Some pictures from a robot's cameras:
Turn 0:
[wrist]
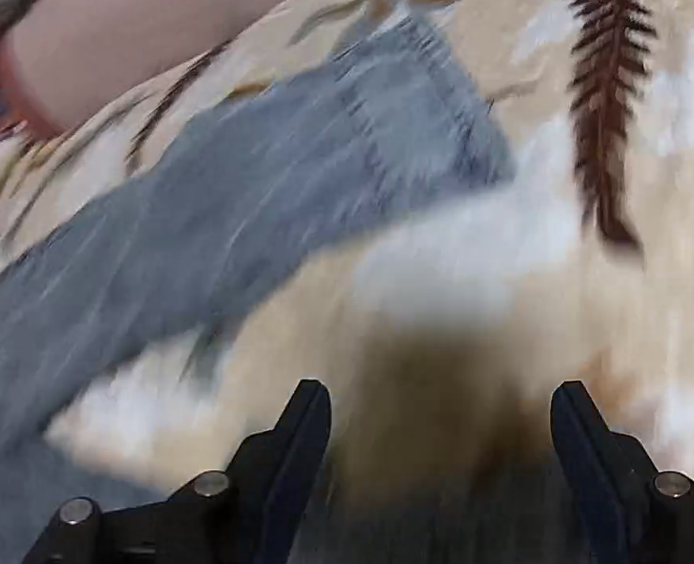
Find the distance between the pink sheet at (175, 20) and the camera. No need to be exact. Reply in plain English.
From the lens, the pink sheet at (175, 20) is about 19 in away.
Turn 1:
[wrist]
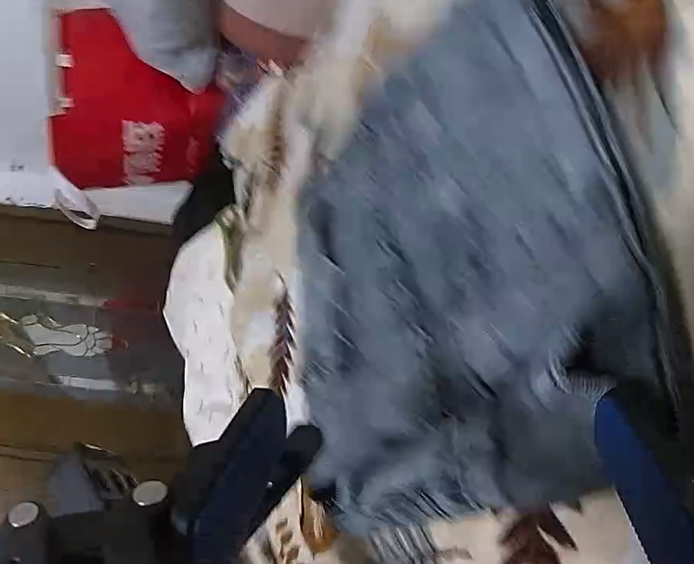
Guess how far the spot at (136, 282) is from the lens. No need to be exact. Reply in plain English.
From the viewpoint of this photo, the spot at (136, 282) is 57 in away.
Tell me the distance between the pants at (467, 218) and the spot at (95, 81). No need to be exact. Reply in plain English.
The 3D distance between the pants at (467, 218) and the spot at (95, 81) comes to 33 in.
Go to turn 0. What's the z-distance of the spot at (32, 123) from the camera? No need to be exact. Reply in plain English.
The camera is separated from the spot at (32, 123) by 23 in.
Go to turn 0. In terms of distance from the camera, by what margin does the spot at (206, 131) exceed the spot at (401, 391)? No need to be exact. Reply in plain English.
The distance from the camera to the spot at (206, 131) exceeds that to the spot at (401, 391) by 5 in.
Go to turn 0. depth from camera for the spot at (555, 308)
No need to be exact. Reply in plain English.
The depth of the spot at (555, 308) is 8 in.
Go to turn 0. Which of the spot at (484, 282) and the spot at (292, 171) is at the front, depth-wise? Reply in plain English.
Between the spot at (484, 282) and the spot at (292, 171), the one that comes first in depth is the spot at (484, 282).
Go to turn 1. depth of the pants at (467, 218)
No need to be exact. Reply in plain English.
The pants at (467, 218) is at a depth of 8 in.
